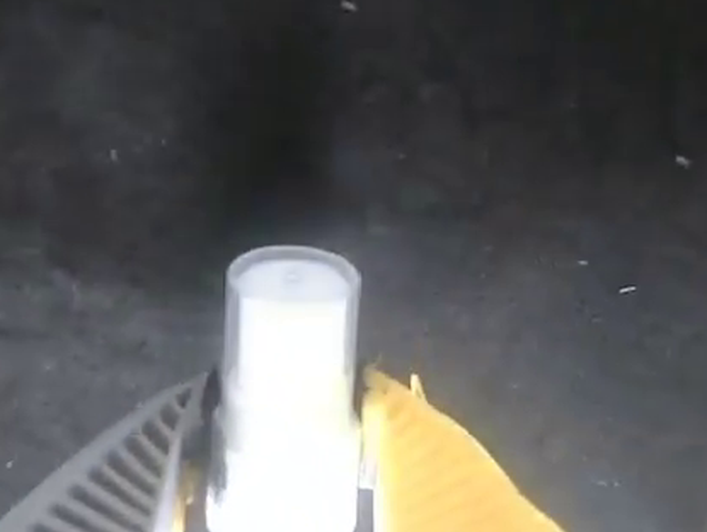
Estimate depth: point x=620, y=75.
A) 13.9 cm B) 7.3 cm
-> A
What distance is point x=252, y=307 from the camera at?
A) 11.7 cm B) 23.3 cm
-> A
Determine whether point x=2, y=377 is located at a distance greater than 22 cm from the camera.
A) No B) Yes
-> A
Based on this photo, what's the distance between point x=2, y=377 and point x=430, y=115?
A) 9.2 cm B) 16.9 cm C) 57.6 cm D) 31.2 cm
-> A
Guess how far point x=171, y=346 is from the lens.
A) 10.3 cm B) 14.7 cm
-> B
